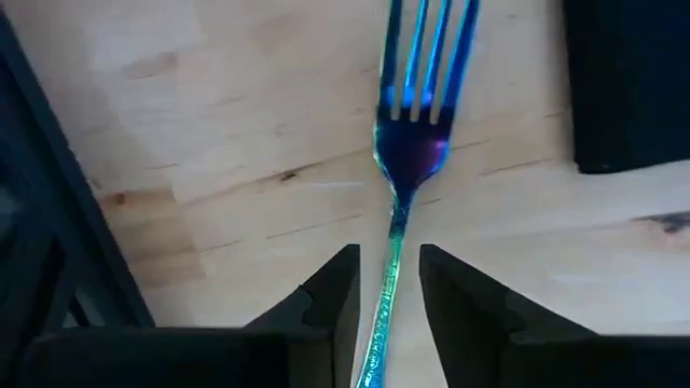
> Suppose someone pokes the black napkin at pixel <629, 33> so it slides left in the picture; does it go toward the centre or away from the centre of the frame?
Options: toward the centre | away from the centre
toward the centre
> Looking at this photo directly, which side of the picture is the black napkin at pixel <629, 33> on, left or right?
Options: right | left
right
